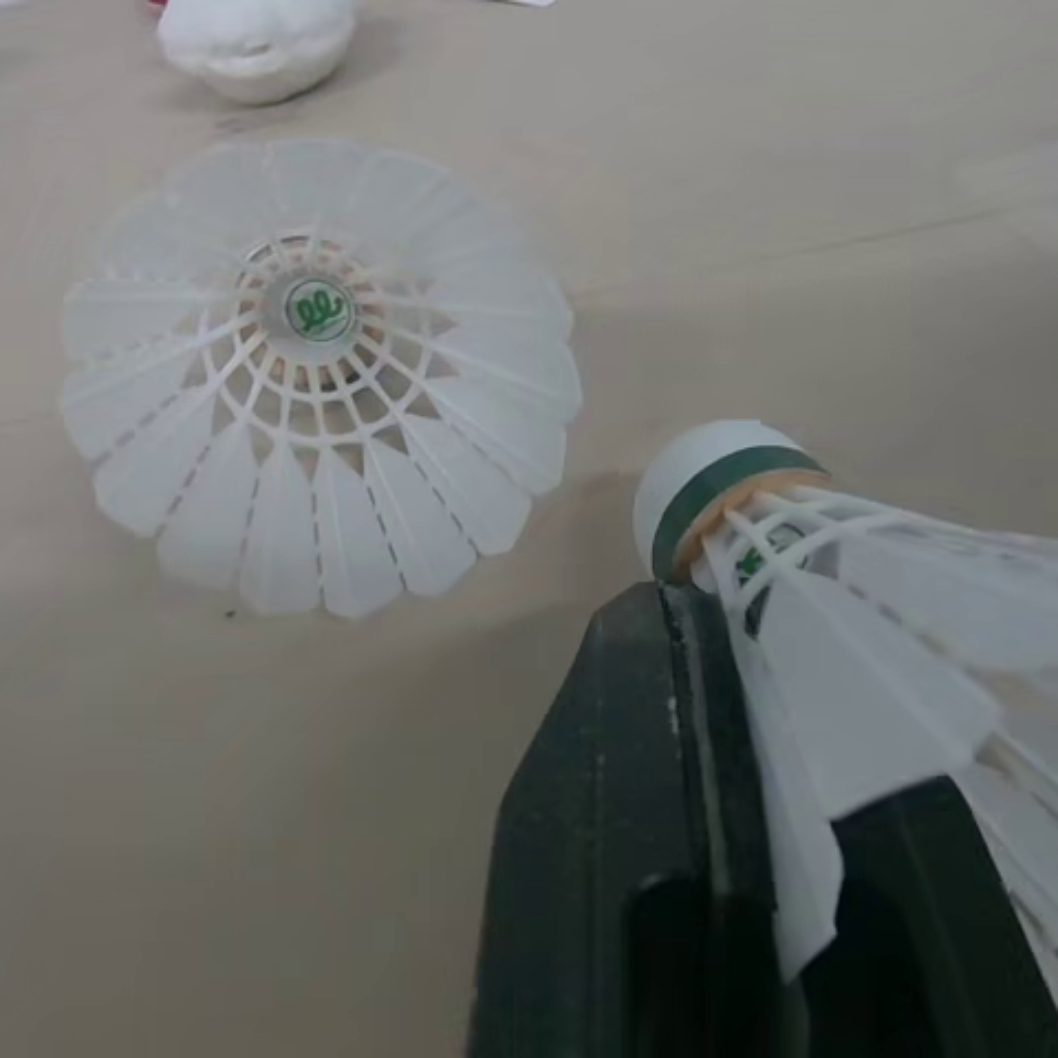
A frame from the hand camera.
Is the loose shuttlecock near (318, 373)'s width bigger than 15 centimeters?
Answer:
no
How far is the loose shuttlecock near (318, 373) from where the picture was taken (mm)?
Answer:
136 millimeters
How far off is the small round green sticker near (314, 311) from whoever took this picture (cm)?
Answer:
13.6 centimeters
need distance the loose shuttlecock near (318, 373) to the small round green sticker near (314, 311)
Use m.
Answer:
0.010 meters
